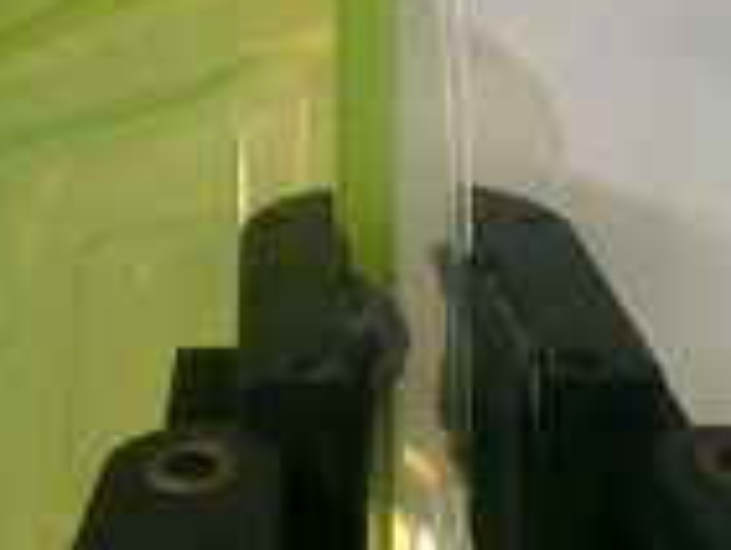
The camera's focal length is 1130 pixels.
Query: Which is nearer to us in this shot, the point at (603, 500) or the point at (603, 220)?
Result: point at (603, 500)
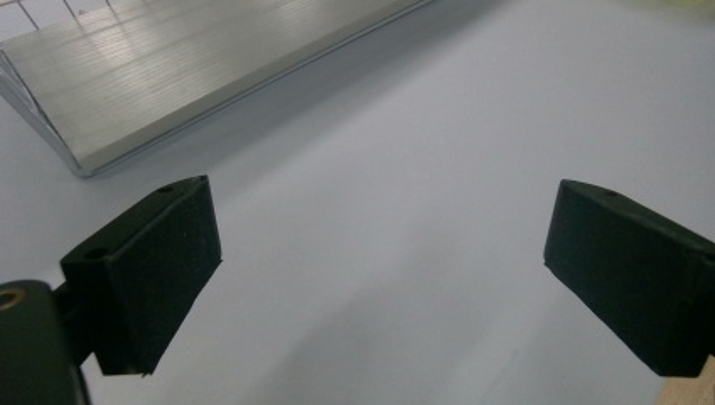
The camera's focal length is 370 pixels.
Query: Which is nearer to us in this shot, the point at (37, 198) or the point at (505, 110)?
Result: point at (37, 198)
